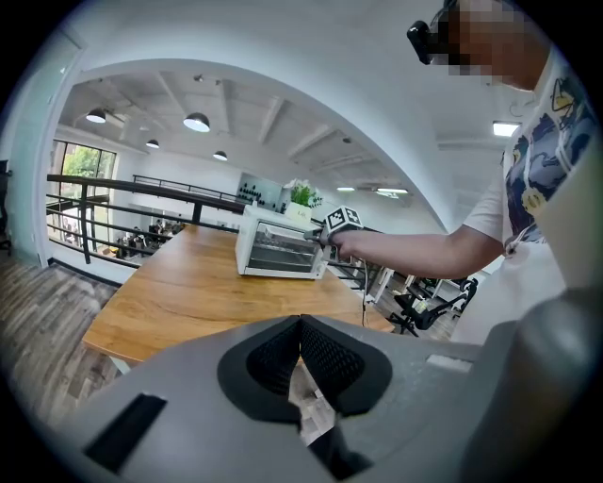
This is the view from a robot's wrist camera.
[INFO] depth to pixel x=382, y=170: 4.16 metres.
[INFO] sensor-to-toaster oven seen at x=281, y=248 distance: 0.61 metres.
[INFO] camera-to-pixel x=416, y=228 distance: 4.53 metres.
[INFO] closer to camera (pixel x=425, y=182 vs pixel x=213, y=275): Pixel x=213, y=275.
